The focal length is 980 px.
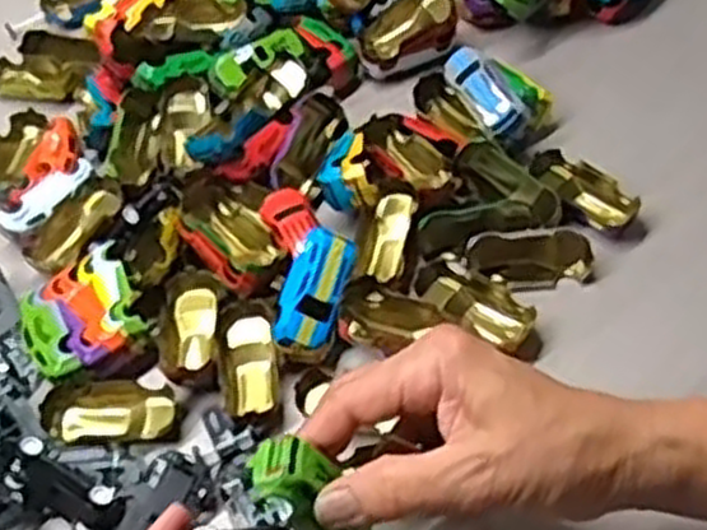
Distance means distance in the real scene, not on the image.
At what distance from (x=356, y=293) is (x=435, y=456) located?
0.501 ft

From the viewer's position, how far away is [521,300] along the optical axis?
51.2 cm

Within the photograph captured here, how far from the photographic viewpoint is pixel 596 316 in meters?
0.512

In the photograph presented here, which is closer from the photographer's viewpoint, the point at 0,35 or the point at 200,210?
the point at 200,210

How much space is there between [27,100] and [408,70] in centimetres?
24.9

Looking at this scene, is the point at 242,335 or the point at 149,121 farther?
the point at 149,121

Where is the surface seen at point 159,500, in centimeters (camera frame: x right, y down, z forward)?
(-8.9, 10.8, 45.7)

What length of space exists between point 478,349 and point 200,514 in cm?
17.2

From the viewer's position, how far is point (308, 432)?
37.9 cm

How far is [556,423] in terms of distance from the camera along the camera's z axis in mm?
351

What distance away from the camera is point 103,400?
499 mm

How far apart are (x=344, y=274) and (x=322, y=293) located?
0.016 m

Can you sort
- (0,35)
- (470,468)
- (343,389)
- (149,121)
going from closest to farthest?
(470,468)
(343,389)
(149,121)
(0,35)

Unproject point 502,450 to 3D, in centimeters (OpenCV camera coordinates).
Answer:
(5.3, 6.6, 34.7)

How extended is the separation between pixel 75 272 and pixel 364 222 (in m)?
0.157

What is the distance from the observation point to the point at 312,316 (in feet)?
1.624

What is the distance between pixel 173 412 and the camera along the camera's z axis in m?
0.494

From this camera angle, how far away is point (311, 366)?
495 millimetres

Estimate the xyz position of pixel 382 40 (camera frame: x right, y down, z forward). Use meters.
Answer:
(0.019, -0.144, 0.628)

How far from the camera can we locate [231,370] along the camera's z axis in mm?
504

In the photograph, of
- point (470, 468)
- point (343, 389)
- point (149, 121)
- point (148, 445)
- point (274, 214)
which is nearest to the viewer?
point (470, 468)

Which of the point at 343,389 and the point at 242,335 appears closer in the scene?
the point at 343,389

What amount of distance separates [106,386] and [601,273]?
263mm
